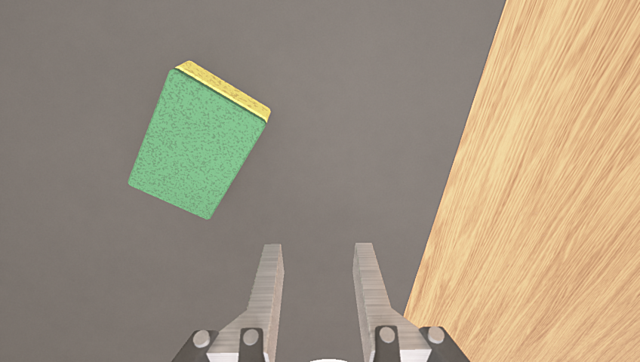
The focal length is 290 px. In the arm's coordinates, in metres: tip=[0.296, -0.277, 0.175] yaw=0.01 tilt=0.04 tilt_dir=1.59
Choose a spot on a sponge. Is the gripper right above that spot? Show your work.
Sponge: at (197, 139)
Going straight down, the gripper lands at: (317, 157)
Offset right in the image ≈ -0.070 m
Offset up in the image ≈ 0.027 m
Image right, in the arm's axes = (cos(yaw), sin(yaw)) = (cos(0.01), sin(0.01)) = (1.000, 0.010)
Image up, in the arm's axes = (-sin(yaw), cos(yaw)) = (-0.010, 1.000)
Move = offset right × image right + offset up × image up = -0.070 × (1.000, 0.010) + 0.027 × (-0.010, 1.000) = (-0.070, 0.026) m
Target = tip + move = (0.296, -0.277) + (-0.070, 0.026) = (0.226, -0.251) m
Length of the move = √((-0.070)² + 0.026²) = 0.075 m
Lined up (within 0.02 m)? 0.075 ≥ 0.02, so no
